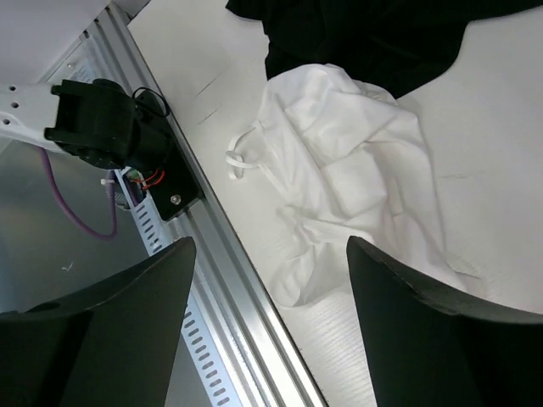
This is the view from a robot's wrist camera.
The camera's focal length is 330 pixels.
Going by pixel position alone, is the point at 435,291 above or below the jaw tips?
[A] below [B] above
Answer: A
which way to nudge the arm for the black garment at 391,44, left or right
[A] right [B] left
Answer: A
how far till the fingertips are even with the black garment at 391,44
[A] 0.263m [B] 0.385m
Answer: A
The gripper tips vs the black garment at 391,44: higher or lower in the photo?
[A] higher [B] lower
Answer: B
